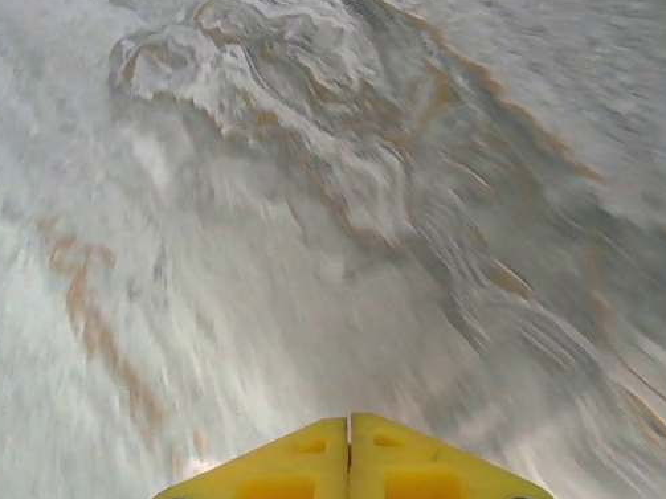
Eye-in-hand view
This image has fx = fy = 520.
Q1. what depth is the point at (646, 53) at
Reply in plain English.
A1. The camera sees the point at (646, 53) at a depth of 13.4 cm.

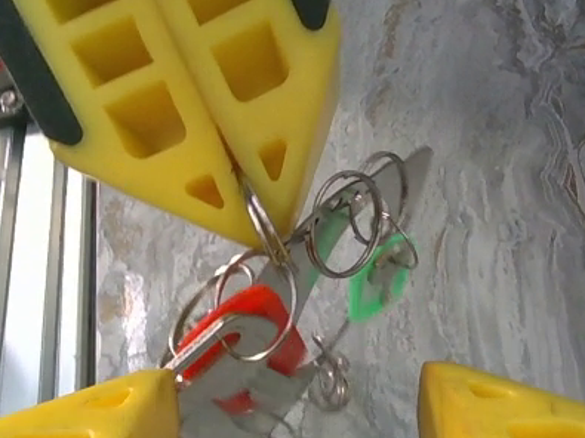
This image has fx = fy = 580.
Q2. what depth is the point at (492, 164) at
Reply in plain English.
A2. The camera sees the point at (492, 164) at a depth of 31.8 cm.

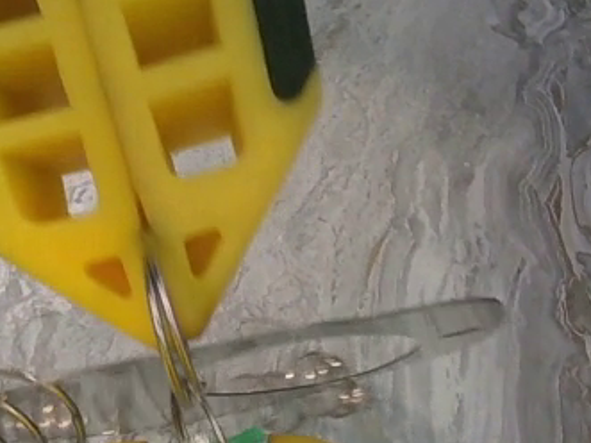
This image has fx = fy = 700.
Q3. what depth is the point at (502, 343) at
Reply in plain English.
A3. The camera sees the point at (502, 343) at a depth of 27.6 cm.

